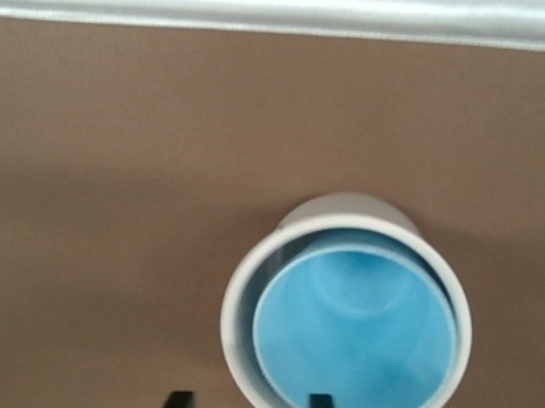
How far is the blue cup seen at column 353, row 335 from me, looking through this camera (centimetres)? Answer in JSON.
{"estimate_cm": 25.9}
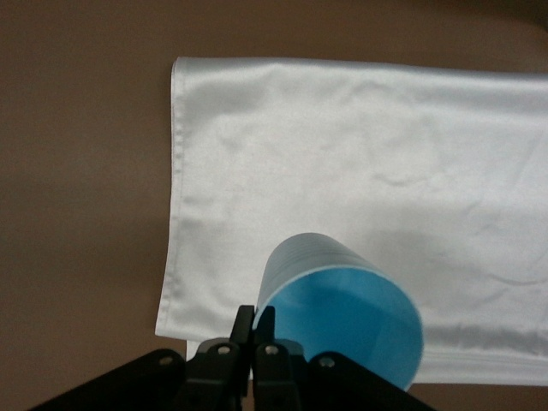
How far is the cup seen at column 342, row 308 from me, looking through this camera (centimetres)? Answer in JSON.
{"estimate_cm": 21.1}
